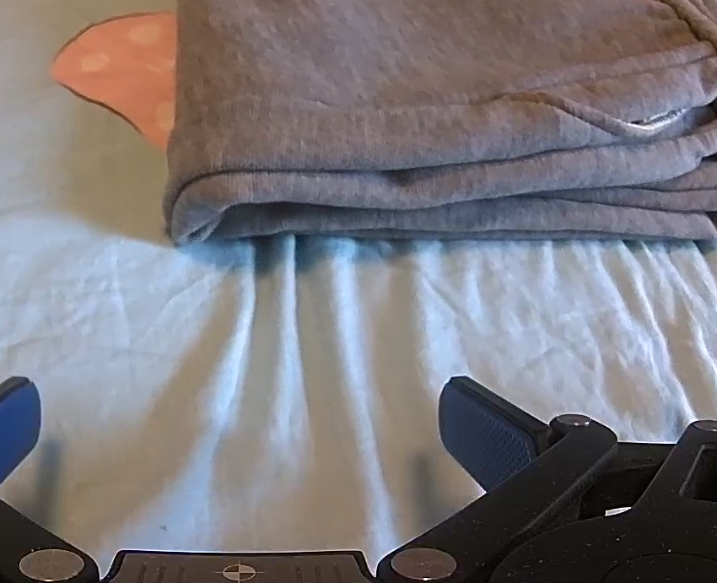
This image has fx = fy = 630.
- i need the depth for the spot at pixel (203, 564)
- 6.5 cm
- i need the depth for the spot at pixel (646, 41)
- 27.7 cm
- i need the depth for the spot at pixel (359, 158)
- 21.0 cm
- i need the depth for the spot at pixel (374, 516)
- 17.9 cm
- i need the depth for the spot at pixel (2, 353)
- 17.8 cm
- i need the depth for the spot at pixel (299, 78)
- 22.1 cm
